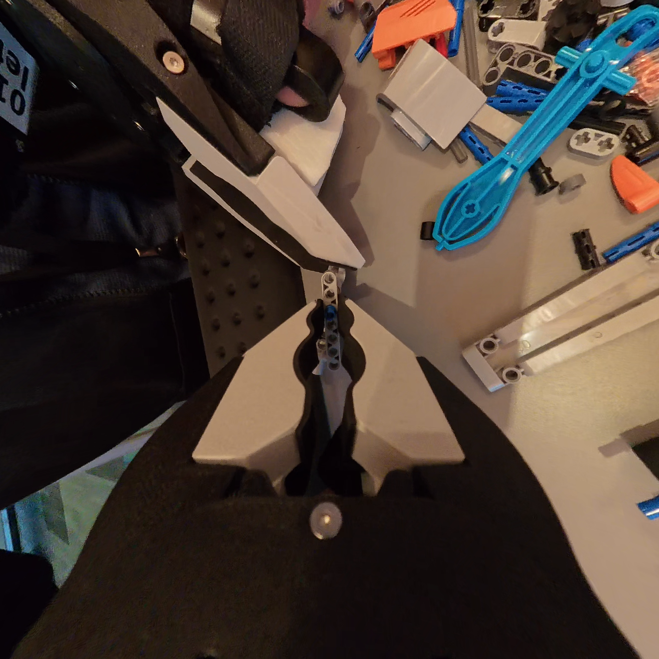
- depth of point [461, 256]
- 13.8 cm
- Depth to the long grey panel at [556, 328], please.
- 11.9 cm
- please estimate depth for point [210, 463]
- 6.3 cm
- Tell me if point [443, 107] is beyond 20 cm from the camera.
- nope
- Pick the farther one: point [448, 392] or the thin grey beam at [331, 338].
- the thin grey beam at [331, 338]
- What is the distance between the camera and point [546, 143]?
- 10.7 cm
